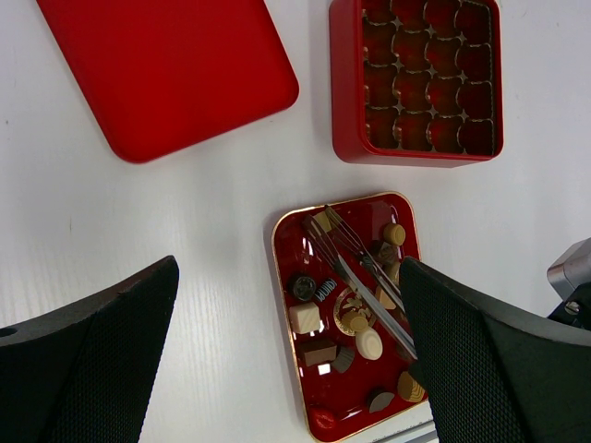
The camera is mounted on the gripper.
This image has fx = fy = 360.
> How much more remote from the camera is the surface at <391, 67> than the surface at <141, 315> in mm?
246 mm.
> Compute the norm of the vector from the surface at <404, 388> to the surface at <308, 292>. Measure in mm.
162 mm.
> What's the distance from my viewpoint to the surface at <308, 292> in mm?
356 mm.
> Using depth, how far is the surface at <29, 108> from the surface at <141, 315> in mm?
265 mm.
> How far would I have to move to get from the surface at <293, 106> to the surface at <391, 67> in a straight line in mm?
105 mm.
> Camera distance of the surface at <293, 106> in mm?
367 mm.
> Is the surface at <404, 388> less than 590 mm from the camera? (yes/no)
Yes.
